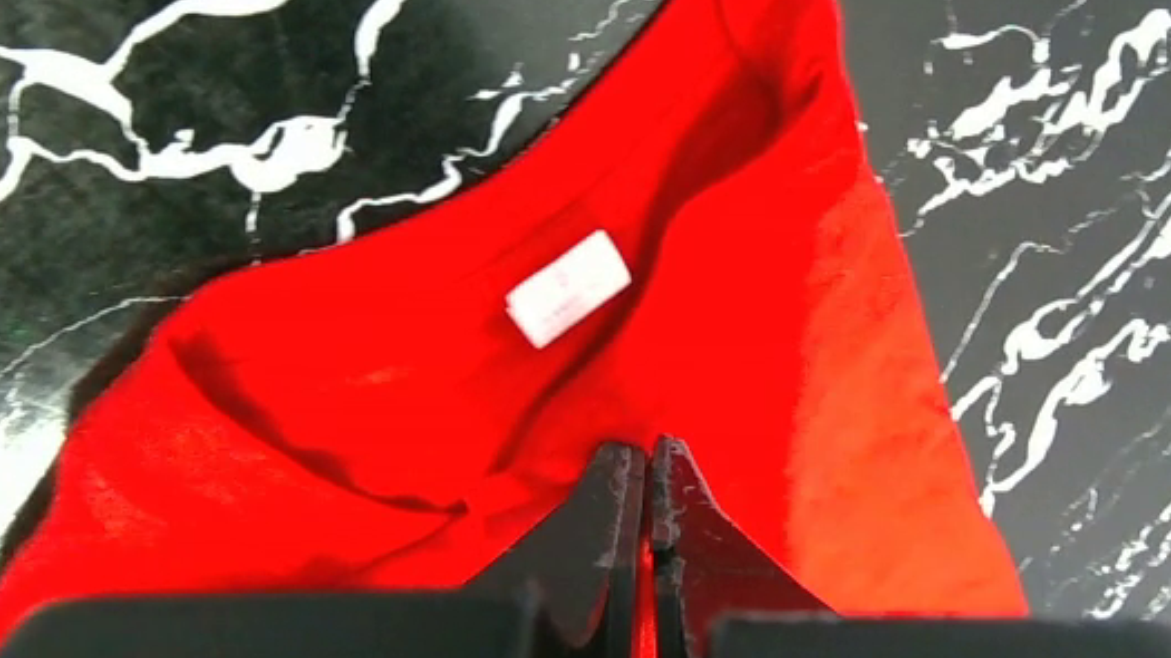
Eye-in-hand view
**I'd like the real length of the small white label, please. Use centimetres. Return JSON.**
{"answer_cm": 3}

